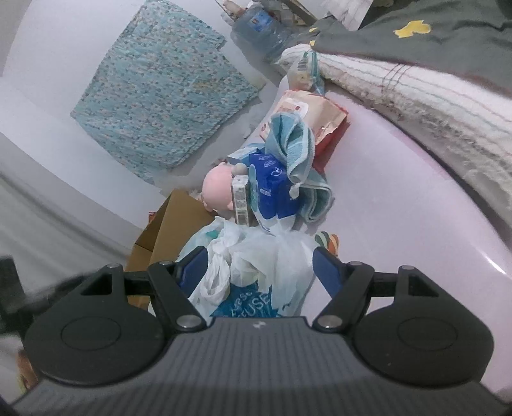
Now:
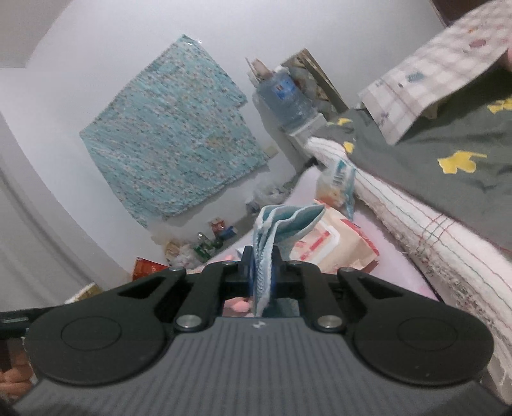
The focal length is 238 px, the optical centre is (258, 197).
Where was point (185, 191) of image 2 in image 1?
[183, 139]
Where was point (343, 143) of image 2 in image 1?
[309, 42]
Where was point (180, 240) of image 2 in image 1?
[188, 188]
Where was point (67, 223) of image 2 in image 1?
[77, 200]
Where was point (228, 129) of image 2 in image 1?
[214, 70]
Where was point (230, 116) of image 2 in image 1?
[213, 58]
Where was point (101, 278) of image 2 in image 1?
[120, 242]
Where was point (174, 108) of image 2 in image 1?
[157, 63]
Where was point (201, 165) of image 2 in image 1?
[194, 110]
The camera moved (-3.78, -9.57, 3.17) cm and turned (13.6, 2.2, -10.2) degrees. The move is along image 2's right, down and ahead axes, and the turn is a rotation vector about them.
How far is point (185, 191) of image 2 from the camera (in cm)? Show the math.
Match in image 1: (183, 139)
Lens distortion: small
Corrected for the turn = (183, 139) rotated by (-13.6, -2.2, 10.2) degrees = (182, 183)
Parallax in y = 183 − 191 = -8 px, too small to triangulate
Estimated depth ≈ 186.2 cm
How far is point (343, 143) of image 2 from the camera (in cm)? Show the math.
Match in image 1: (309, 42)
Lens distortion: too large to triangulate
Estimated depth ≈ 52.1 cm
